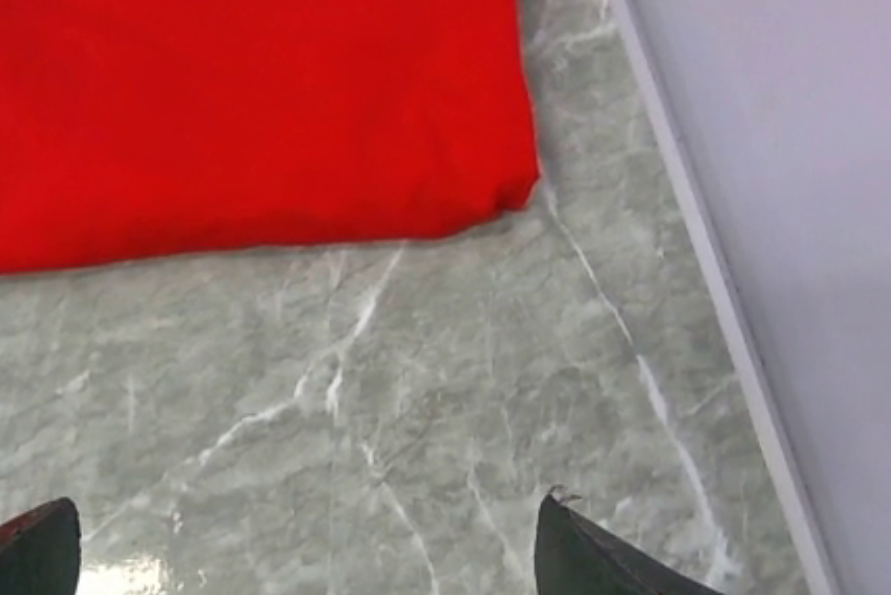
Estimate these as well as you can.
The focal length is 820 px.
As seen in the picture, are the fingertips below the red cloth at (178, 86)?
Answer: Yes.
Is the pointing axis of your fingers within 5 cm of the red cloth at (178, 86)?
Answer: no
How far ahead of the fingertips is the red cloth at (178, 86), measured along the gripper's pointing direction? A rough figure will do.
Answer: 29 cm from the fingertips.
